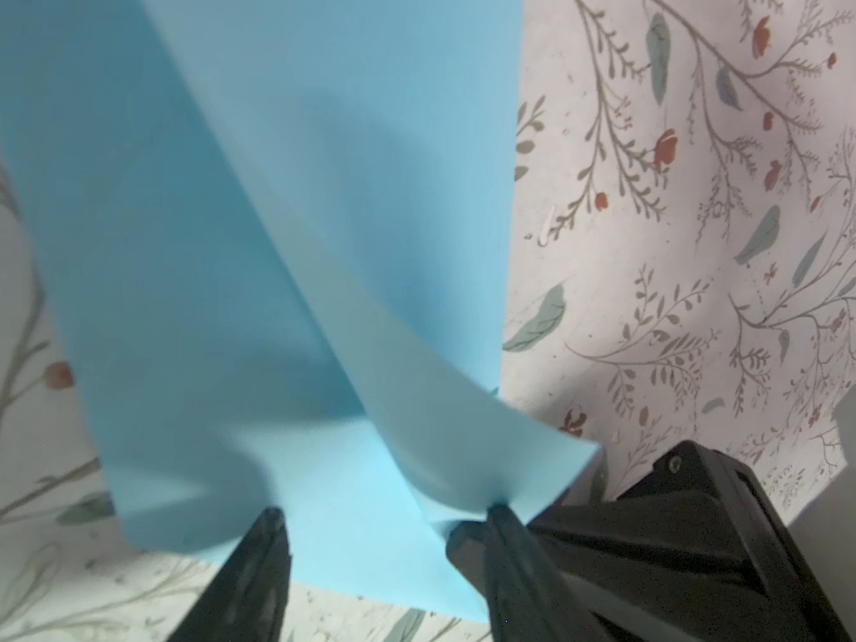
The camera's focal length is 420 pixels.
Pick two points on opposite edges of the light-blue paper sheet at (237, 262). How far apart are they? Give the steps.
Real size: about 9.7 cm
Edges: (47, 289), (510, 224)
Apparent size = sqrt((510 - 47)^2 + (289 - 224)^2) = 468 px
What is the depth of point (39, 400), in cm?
7.3
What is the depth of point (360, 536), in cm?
11.8
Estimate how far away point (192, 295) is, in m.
0.080
